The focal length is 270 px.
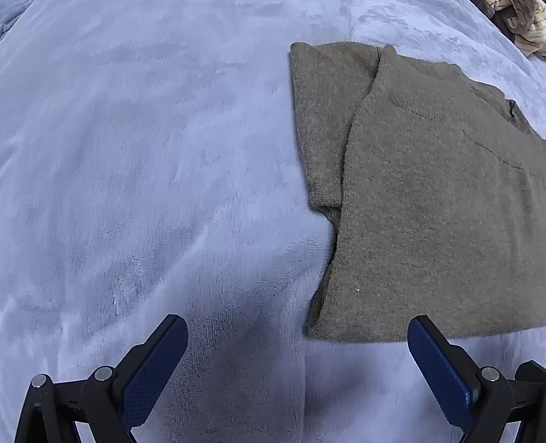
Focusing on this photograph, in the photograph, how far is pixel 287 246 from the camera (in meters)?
0.167

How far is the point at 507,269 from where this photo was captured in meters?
0.185

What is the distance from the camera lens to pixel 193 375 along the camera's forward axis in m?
0.145

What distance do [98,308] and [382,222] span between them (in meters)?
0.205

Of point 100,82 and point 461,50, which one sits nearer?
point 100,82

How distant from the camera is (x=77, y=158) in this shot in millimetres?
163

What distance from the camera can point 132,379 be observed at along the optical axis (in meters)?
0.061

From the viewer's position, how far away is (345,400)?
0.517 feet

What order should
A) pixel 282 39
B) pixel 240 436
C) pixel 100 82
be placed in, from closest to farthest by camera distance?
pixel 240 436 → pixel 100 82 → pixel 282 39

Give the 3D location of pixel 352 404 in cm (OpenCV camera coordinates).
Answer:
(5.6, 13.4, 15.7)

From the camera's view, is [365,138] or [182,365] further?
[365,138]

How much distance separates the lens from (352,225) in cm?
16.7

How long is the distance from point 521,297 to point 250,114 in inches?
12.60

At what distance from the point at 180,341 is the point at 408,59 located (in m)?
0.319

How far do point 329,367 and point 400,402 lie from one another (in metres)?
0.074

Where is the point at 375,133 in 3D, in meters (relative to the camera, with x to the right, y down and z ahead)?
(0.078, -0.070, 0.189)

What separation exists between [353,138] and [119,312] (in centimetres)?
20.4

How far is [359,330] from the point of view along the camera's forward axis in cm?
16.1

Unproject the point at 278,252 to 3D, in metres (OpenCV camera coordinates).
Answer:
(0.003, 0.019, 0.166)

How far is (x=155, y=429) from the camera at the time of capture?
128 millimetres

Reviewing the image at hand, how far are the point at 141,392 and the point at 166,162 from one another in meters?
0.151

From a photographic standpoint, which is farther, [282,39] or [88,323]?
[282,39]

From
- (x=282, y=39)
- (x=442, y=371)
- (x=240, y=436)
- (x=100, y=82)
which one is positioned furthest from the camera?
(x=282, y=39)
